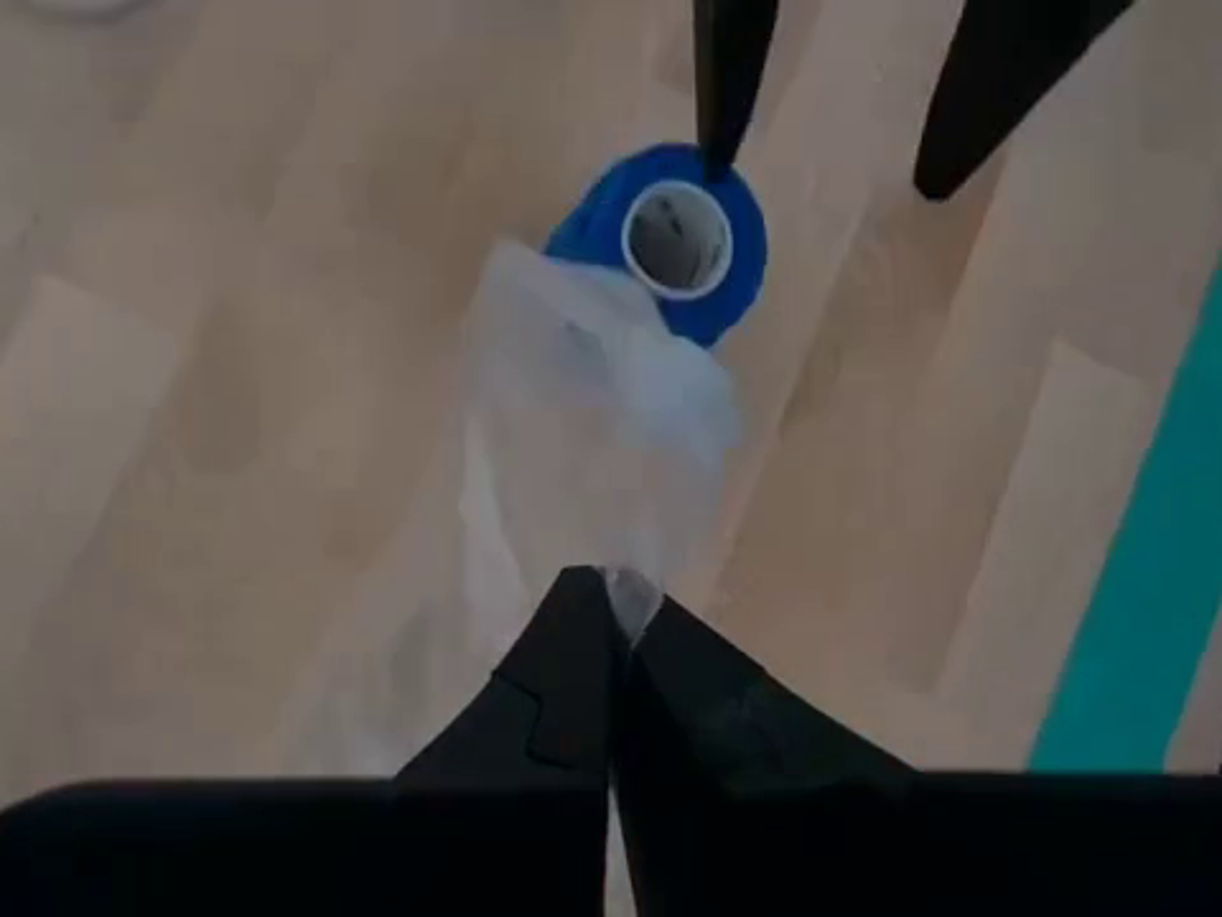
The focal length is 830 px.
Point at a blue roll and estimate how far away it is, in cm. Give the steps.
Position in the image: (589, 238)
Edges: (594, 184), (759, 285)
Apparent span = sqrt((759 - 594)^2 + (285 - 184)^2) = 193 px
Real span: about 5.3 cm
Depth = focal length * real span / apparent span = 830 * 5.3 / 193 = 22.8 cm
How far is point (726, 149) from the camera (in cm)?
17.8
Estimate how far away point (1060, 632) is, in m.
0.300
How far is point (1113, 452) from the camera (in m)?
0.311
